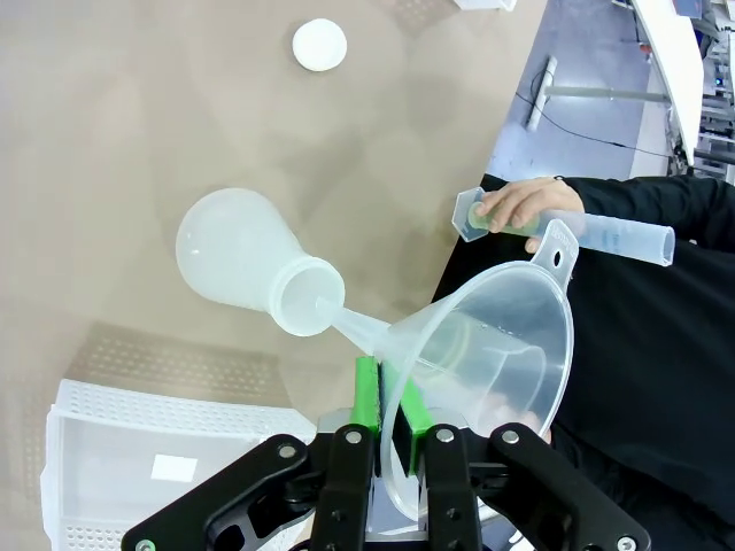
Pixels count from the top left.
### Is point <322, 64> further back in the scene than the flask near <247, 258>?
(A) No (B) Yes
(B)

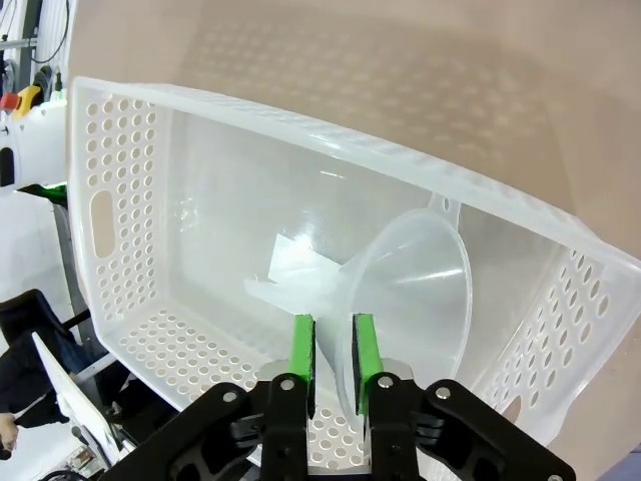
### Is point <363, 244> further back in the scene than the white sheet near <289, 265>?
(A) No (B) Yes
(A)

